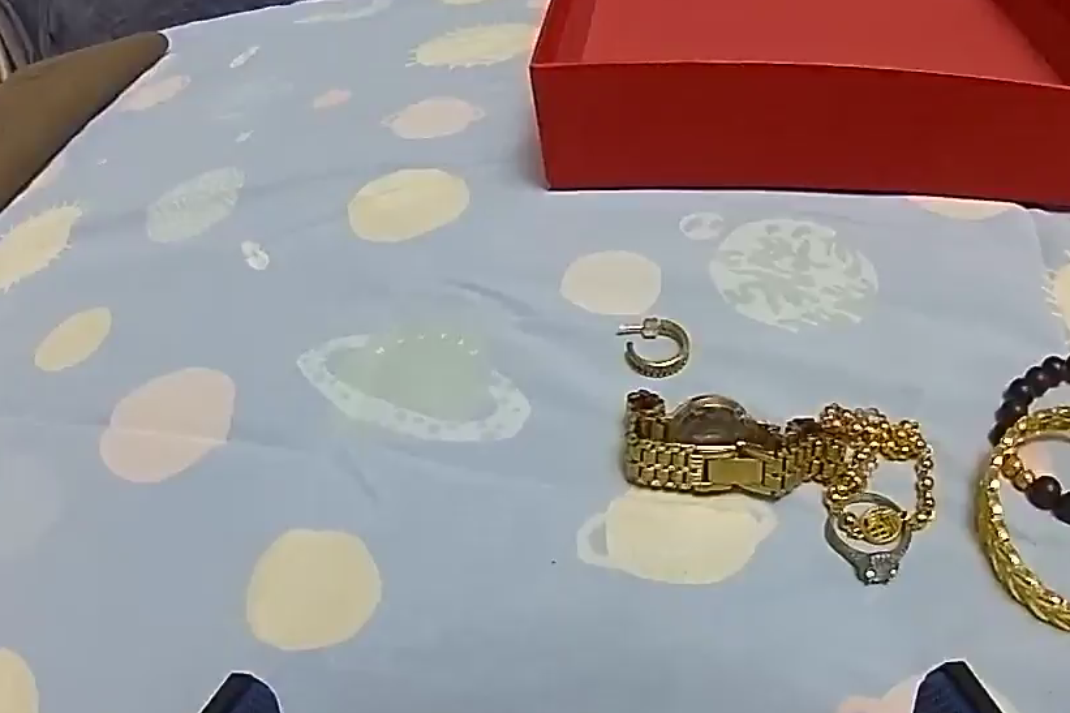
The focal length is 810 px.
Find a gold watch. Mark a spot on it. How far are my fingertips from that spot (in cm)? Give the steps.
Where the fingertips would meet: pixel (601, 669), depth ≈ 13.1 cm
Gold watch: pixel (703, 445), depth ≈ 19.7 cm
Ahead = object depth - fingertip depth = 19.7 - 13.1 = 6.6 cm
Right of the fingertips ≈ 2.5 cm
Down from the fingertips ≈ -3.8 cm
Distance = √(ahead² + right² + down²) = √(6.6² + 2.5² + (-3.8)²) = 8.0 cm
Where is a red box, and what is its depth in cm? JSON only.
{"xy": [790, 91], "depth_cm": 23.9}
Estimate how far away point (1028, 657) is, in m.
0.164
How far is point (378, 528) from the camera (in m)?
0.198
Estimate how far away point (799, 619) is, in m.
0.175
